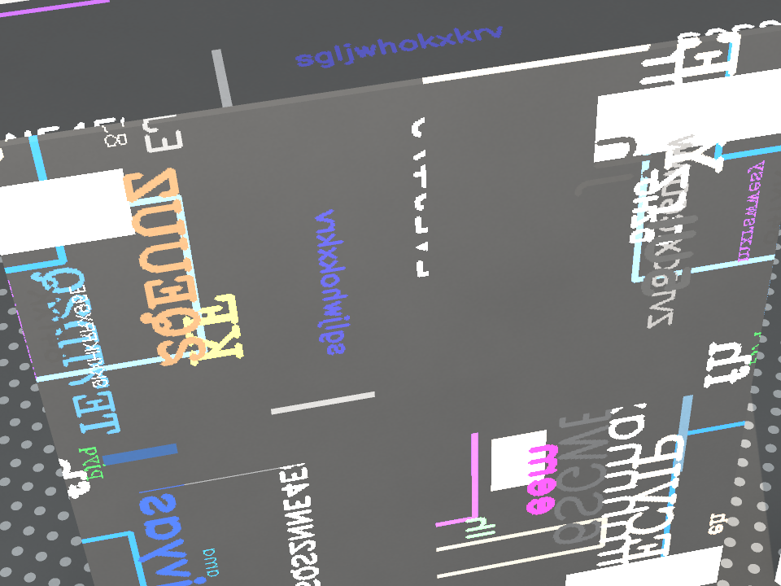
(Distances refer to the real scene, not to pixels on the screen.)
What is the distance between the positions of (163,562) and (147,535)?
12 mm

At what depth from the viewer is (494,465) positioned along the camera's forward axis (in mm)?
376

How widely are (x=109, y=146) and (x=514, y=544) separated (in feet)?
0.542

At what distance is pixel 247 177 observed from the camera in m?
0.302

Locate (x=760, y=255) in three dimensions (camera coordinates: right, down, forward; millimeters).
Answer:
(82, -8, 345)

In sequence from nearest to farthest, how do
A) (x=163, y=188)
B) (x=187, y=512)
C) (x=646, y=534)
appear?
1. (x=163, y=188)
2. (x=187, y=512)
3. (x=646, y=534)

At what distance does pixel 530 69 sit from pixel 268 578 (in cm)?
15.7

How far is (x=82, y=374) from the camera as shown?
32.9 centimetres

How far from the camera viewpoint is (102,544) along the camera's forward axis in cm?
36.7

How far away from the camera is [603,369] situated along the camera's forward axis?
0.360 metres

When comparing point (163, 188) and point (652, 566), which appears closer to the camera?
point (163, 188)

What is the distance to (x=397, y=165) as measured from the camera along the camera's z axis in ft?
1.007

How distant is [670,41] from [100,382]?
13.7cm

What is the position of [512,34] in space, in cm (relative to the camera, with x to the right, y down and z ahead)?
(2.4, -5.0, 30.4)

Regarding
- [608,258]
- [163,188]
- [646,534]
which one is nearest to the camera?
[163,188]

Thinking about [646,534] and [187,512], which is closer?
[187,512]

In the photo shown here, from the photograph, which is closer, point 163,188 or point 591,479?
point 163,188

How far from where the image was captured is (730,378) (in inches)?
14.61

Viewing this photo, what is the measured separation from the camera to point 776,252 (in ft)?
1.836

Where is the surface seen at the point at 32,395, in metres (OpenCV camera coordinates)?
(-0.120, 0.034, 0.522)

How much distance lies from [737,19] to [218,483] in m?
0.156

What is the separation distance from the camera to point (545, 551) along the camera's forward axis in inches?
15.90

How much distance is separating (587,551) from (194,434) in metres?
0.118
